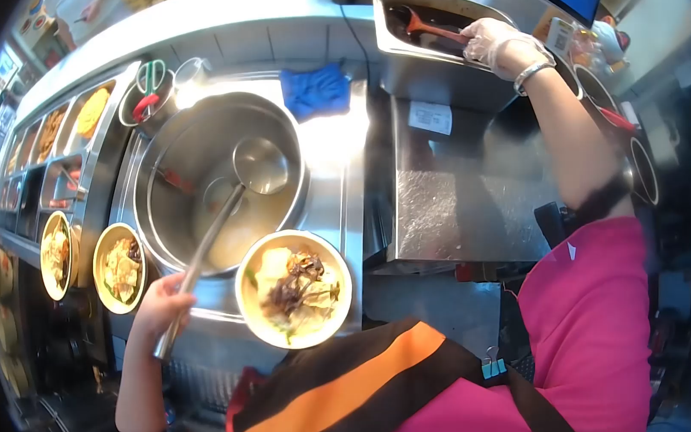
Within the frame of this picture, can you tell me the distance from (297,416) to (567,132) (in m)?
0.380

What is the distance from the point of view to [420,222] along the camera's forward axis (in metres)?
0.392

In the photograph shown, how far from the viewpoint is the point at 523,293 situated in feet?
0.807

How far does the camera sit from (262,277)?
41.1 cm

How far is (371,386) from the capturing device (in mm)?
200

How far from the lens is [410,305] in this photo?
3.771 feet

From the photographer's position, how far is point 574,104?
174mm

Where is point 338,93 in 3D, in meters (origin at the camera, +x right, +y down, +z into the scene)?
(-0.019, -0.286, 0.568)

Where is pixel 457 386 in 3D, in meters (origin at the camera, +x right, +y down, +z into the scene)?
(0.101, 0.156, 0.186)

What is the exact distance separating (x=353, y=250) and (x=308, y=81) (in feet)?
1.341

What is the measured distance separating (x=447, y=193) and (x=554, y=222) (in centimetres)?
20.5

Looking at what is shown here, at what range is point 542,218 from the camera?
0.223 metres

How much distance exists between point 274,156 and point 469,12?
0.605 metres

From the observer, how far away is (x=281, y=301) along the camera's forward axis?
1.266 ft

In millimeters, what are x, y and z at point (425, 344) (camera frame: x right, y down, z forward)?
(83, 135, 243)

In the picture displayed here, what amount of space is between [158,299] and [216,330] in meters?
0.992

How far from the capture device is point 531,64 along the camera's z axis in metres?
0.187
